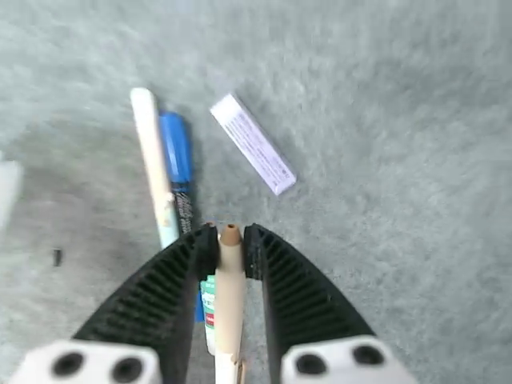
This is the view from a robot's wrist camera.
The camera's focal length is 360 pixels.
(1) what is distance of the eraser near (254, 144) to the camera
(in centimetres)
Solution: 19.6 centimetres
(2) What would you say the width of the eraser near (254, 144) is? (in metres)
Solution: 0.015 metres
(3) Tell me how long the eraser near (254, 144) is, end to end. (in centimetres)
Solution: 6.1 centimetres
